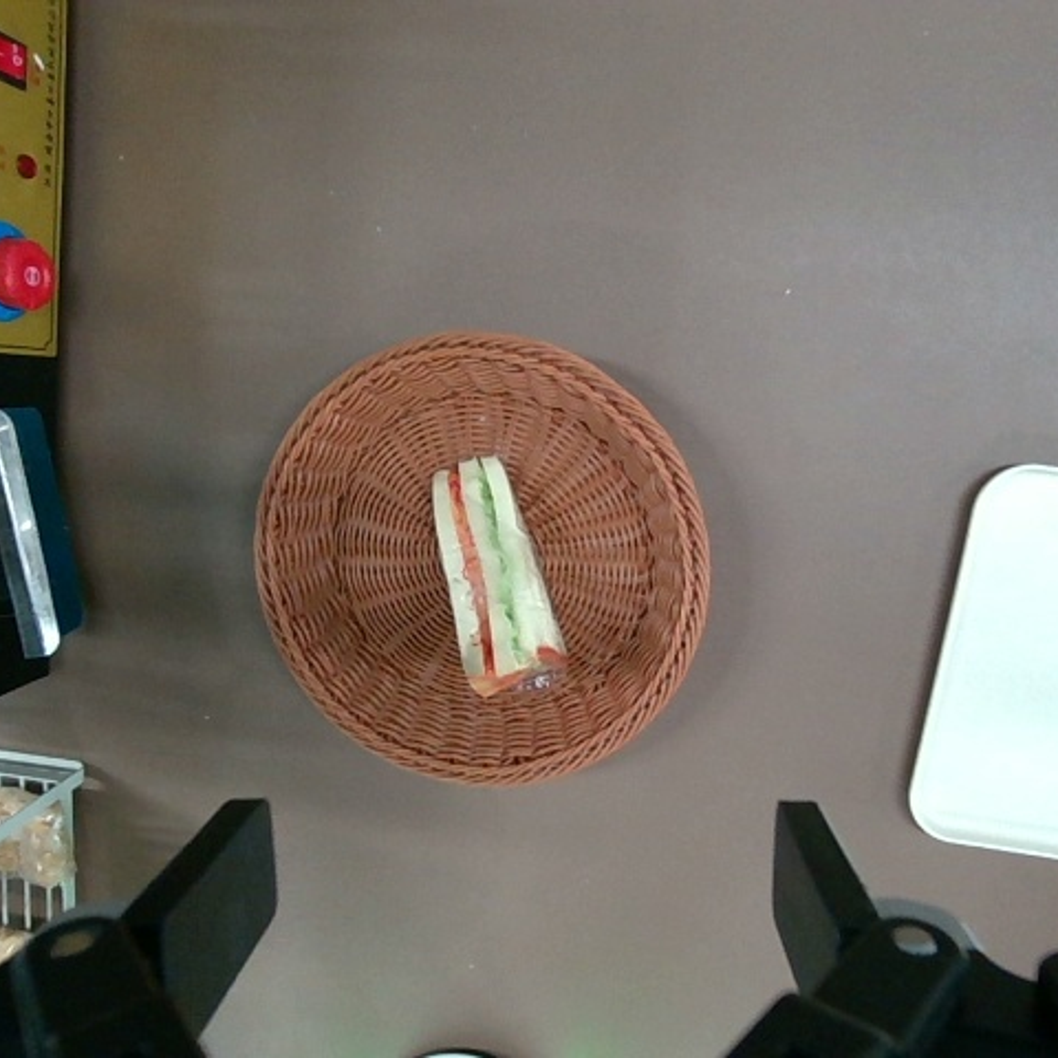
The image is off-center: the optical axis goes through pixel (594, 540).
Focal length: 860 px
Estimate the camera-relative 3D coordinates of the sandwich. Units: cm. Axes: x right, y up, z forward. (-5.8, -2.2, 50.0)
